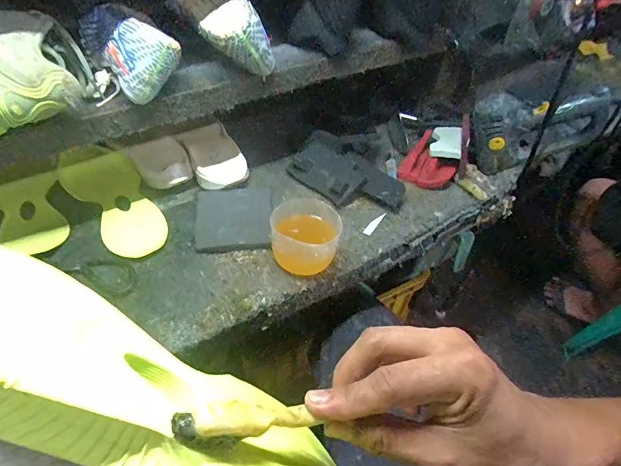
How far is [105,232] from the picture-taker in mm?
607

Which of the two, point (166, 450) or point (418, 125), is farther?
point (418, 125)

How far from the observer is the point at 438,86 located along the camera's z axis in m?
0.733

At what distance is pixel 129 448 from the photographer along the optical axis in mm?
154

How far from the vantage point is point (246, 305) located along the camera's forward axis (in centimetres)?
52.9

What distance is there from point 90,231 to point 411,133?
62.2 centimetres

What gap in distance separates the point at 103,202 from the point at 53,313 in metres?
0.536

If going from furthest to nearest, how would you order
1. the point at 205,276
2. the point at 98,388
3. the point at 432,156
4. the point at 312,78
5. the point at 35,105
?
the point at 432,156, the point at 312,78, the point at 205,276, the point at 35,105, the point at 98,388

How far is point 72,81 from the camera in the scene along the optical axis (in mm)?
433

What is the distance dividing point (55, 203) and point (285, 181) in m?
0.387

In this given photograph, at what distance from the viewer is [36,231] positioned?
23.72 inches

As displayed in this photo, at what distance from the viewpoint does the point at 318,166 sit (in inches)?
26.11

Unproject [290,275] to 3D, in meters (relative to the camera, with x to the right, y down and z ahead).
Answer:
(-0.029, 0.062, 0.559)

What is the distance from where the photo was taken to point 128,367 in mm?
175

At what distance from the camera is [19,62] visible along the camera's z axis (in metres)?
0.405

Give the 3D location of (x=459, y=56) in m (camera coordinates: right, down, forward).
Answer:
(0.269, -0.318, 0.702)

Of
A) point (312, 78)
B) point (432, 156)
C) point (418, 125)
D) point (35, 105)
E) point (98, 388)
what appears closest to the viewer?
point (98, 388)

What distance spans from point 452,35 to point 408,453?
68.9 cm

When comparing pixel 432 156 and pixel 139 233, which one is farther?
pixel 432 156

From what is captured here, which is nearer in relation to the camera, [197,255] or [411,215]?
[197,255]

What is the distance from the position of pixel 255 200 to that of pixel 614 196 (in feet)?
2.545

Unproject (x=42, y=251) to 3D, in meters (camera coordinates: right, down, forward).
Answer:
(-0.399, 0.027, 0.570)

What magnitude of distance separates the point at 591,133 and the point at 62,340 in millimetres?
862
